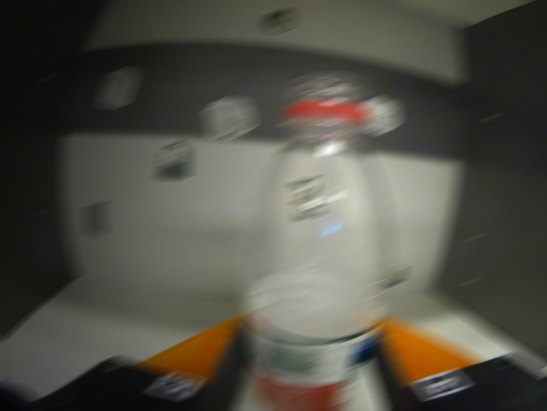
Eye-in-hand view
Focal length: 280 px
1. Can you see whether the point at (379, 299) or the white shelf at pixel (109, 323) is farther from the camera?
the white shelf at pixel (109, 323)
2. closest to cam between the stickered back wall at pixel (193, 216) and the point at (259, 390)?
the point at (259, 390)
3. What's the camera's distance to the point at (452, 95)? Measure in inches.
10 in
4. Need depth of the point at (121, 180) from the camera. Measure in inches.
11 in
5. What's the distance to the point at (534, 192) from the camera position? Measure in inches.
7 in
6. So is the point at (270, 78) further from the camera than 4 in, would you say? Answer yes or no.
yes
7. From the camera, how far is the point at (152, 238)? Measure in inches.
12 in
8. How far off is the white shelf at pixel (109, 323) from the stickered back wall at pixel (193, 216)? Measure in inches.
7 in
